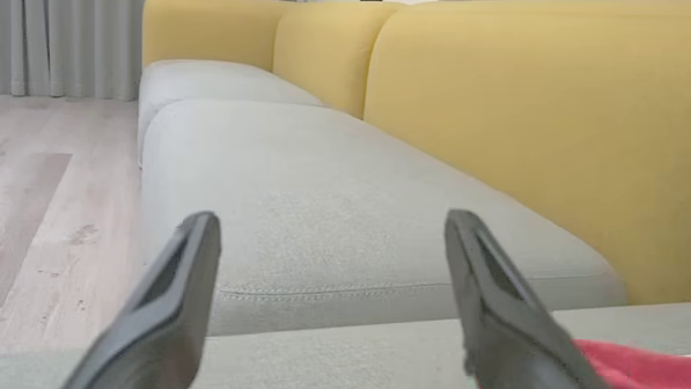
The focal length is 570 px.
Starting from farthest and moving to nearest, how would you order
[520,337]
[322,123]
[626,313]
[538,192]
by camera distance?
[322,123]
[538,192]
[626,313]
[520,337]

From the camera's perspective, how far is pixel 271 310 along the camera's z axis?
0.546 meters

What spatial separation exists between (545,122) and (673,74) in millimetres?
228

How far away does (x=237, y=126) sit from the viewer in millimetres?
1135

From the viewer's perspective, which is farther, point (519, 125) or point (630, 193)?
point (519, 125)

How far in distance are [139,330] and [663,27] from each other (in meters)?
0.864

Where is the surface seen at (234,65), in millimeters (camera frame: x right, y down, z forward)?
(-493, -574, 2497)

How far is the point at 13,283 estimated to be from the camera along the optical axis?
116.9 cm

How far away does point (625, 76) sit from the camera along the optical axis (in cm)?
78.6

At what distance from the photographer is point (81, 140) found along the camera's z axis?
2379 millimetres

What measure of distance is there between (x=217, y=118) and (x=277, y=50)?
5.082 ft

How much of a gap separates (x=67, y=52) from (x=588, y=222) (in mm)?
3252

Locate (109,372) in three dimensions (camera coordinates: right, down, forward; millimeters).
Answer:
(-28, 21, 67)

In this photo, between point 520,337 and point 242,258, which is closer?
point 520,337

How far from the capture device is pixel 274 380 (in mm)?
343

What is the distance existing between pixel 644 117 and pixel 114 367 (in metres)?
0.817

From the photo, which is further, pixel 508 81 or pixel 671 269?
pixel 508 81

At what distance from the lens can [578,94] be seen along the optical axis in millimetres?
868

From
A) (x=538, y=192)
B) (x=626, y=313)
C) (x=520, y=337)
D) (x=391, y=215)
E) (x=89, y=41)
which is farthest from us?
(x=89, y=41)

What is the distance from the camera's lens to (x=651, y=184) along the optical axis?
0.739 metres

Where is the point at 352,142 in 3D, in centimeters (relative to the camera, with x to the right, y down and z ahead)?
(1.4, -10.2, 112.0)

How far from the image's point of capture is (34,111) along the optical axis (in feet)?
9.286

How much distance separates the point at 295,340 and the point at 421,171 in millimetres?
616
